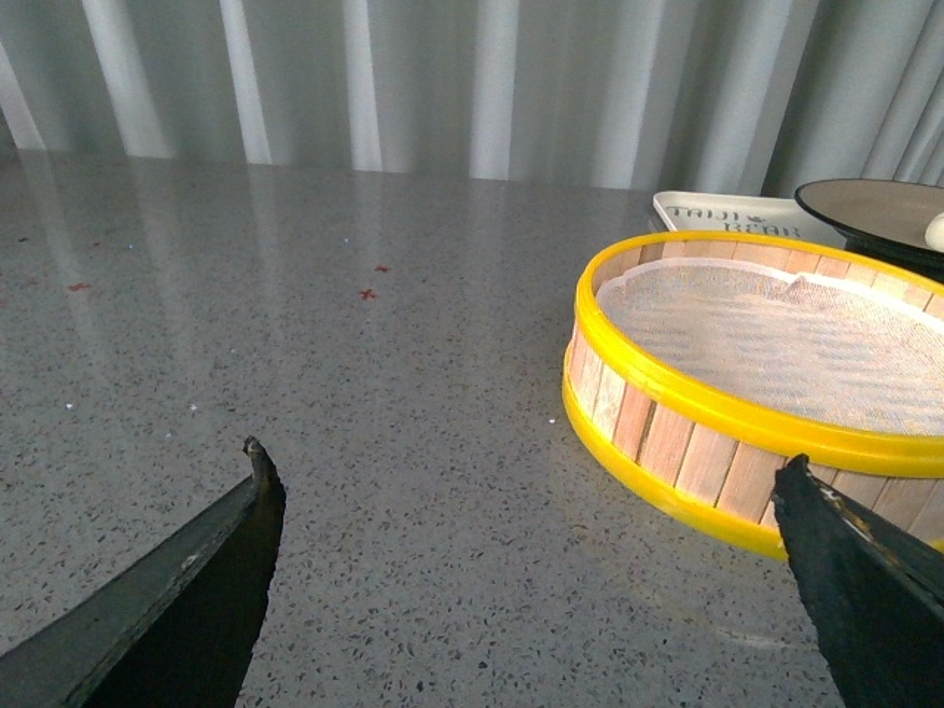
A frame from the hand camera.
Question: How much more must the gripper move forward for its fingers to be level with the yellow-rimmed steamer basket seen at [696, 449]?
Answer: 112 mm

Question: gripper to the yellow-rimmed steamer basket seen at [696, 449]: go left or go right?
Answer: right

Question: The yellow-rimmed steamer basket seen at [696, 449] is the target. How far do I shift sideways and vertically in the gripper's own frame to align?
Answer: right by 83 mm; down by 80 mm

